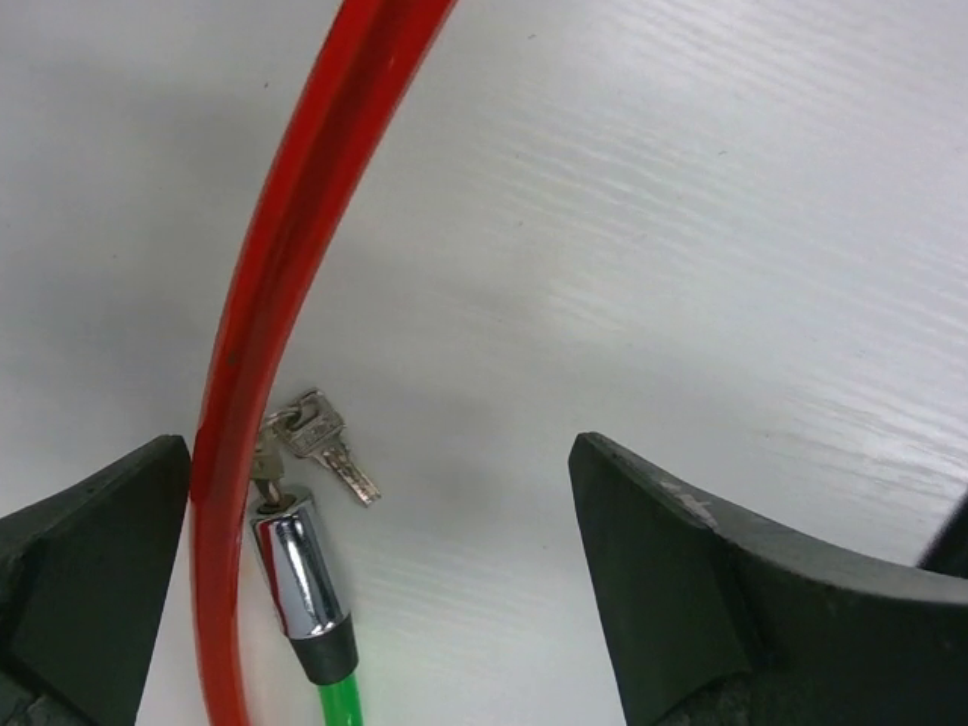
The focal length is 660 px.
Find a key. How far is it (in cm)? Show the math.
Pixel: (306, 424)
Endpoints: (290, 404), (372, 502)
Size in the image = √((372 - 290)² + (502 - 404)²) = 128 px
Real size ≈ 4.1 cm
Distance from the camera = focal length × real size / size in the image = 660 × 4.1 / 128 = 21.1 cm
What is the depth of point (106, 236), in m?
0.18
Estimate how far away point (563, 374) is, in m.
0.19
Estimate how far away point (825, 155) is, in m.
0.17
